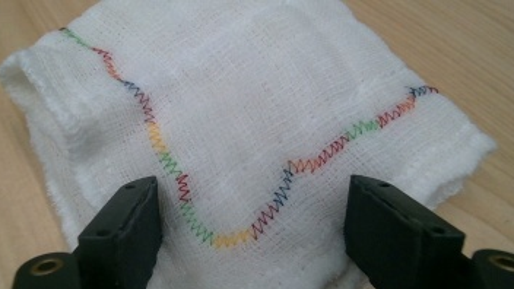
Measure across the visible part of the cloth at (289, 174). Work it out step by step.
True size ≈ 14.0 cm
Edges: (45, 174), (468, 174)
Apparent size = 468 − 45 = 423 px
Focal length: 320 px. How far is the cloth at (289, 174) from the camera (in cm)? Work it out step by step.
Distance from the camera = focal length × true size / apparent size = 320 × 14.0 / 423 = 10.6 cm
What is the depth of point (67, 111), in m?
0.091
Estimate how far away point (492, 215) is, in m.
0.117
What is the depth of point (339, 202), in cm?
9.1
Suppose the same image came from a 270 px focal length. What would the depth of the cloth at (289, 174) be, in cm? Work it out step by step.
Distance from the camera = focal length × true size / apparent size = 270 × 14.0 / 423 = 8.9 cm
